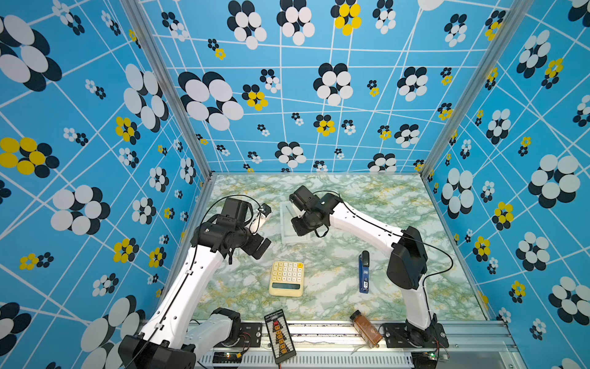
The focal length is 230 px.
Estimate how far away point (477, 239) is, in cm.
89.3
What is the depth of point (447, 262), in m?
0.911
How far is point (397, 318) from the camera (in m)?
0.786
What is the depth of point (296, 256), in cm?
92.8
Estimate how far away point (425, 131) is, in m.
1.060
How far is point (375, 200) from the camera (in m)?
1.111
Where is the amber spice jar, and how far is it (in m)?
(371, 336), 0.711 m
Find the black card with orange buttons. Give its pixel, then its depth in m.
(277, 326), 0.749 m
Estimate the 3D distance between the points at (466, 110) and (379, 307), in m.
0.862
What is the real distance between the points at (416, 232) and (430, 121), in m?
0.726
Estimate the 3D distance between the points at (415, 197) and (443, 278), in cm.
39.6
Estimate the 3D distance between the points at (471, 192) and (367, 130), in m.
0.504
